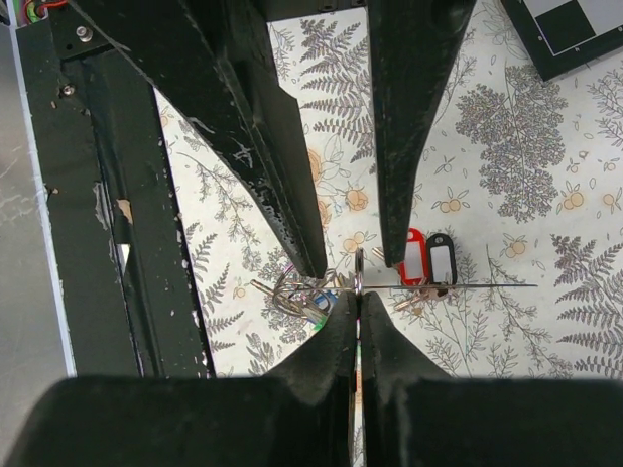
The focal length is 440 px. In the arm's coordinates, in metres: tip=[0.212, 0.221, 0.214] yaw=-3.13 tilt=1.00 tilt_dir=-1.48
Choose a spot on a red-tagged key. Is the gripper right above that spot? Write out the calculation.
Red-tagged key: pixel (415, 264)
Spot straight below the gripper: (394, 300)
Offset right in the image: about 0.017 m
Offset up in the image: about 0.029 m
Image right, in the arm's axes = (cos(yaw), sin(yaw)) = (cos(-3.13), sin(-3.13)) = (-1.000, -0.012)
Image up, in the arm's axes = (-sin(yaw), cos(yaw)) = (0.012, -1.000)
Move = offset right * image right + offset up * image up = 0.017 * (-1.000, -0.012) + 0.029 * (0.012, -1.000) = (-0.017, -0.029) m
Target = tip + move = (0.212, 0.221) + (-0.017, -0.029) = (0.195, 0.192) m
Length of the move = sqrt((-0.017)^2 + (-0.029)^2) = 0.034 m
Lined up (within 0.02 m)? 0.034 >= 0.02, so no
